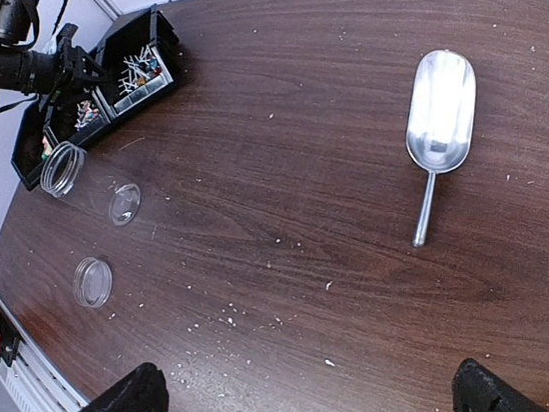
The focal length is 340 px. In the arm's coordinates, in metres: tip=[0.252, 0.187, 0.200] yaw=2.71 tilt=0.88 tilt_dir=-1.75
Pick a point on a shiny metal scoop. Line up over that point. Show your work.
Shiny metal scoop: at (442, 102)
Spot straight below the gripper: (375, 361)
Gap right in the image ≈ 0.087 m
Gap up in the image ≈ 0.203 m
Image right, in the arm's axes = (cos(yaw), sin(yaw)) = (cos(2.71), sin(2.71)) = (-0.908, 0.418)
Image up, in the arm's axes = (-sin(yaw), cos(yaw)) = (-0.418, -0.908)
Move = gap right * image right + gap up * image up = 0.087 * (-0.908, 0.418) + 0.203 * (-0.418, -0.908) = (-0.164, -0.148) m
Target = tip + move = (0.252, 0.187) + (-0.164, -0.148) = (0.088, 0.039) m
Length of the move = sqrt((-0.164)^2 + (-0.148)^2) = 0.221 m
Lined up to begin with (within 0.02 m)? 0.221 >= 0.02, so no
